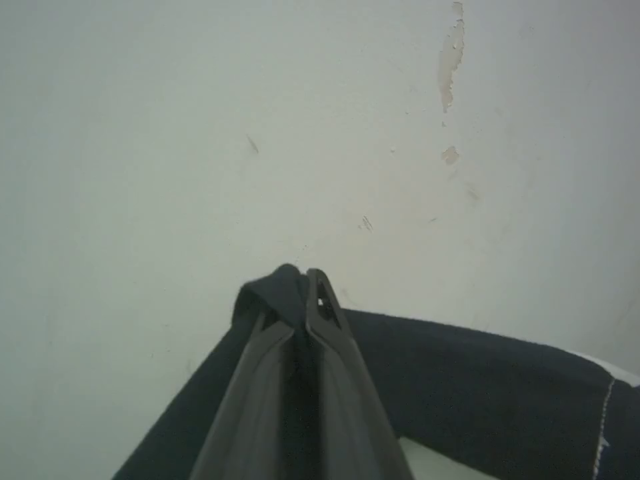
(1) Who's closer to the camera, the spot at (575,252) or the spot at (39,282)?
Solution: The spot at (39,282).
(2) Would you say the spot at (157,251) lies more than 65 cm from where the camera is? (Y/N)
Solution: N.
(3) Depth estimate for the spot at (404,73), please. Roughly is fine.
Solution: Close to 27 cm.
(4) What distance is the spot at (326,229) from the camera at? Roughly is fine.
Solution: 29 cm or so.
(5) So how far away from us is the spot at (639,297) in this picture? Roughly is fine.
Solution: The spot at (639,297) sits about 36 cm away.
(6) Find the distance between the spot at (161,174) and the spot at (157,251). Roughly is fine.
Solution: It comes to 6 cm.
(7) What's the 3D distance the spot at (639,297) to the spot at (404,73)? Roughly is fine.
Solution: They're about 37 cm apart.
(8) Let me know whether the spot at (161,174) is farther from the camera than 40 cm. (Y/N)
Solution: N.
